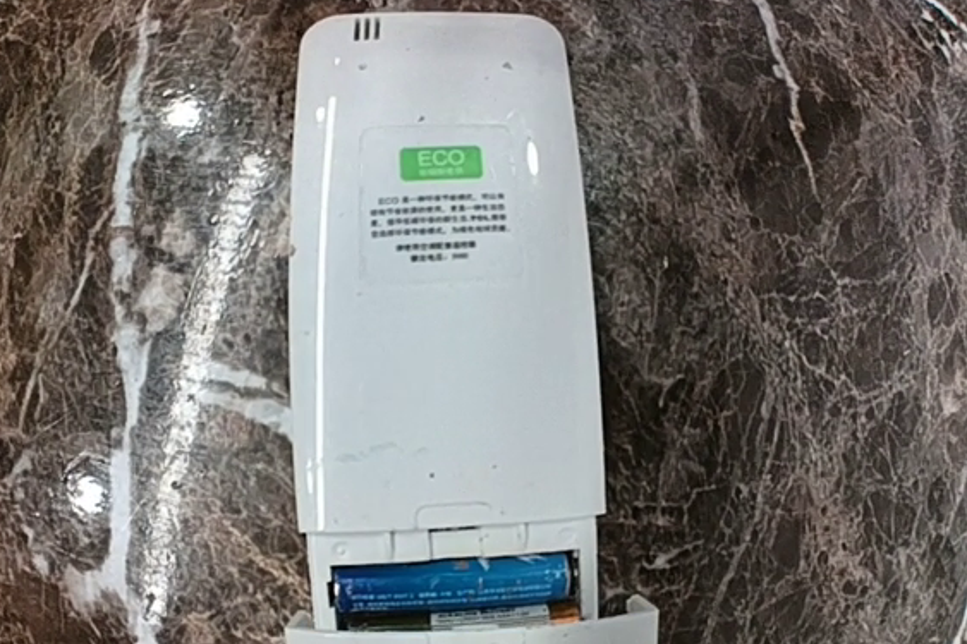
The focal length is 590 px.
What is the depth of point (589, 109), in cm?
12.4
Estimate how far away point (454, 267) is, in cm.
10.0
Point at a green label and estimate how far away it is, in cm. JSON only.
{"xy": [423, 164], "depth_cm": 10.1}
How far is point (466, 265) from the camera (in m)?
0.100
